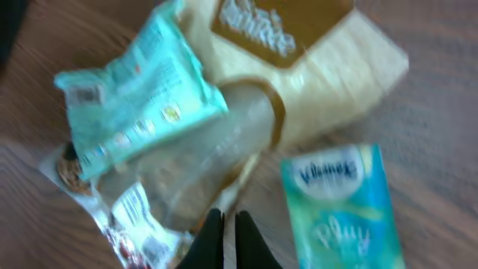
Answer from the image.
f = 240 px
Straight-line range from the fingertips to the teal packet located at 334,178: 2.3 inches.
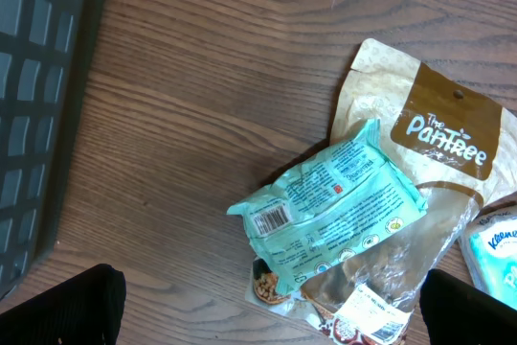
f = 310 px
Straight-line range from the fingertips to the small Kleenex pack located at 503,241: 8.3 inches.
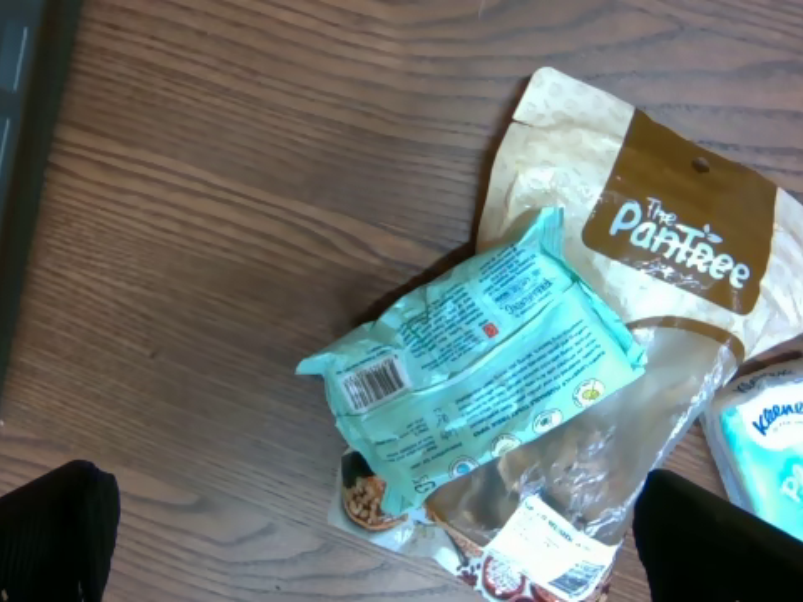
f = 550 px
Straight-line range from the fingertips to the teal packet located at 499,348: 5.1 inches.
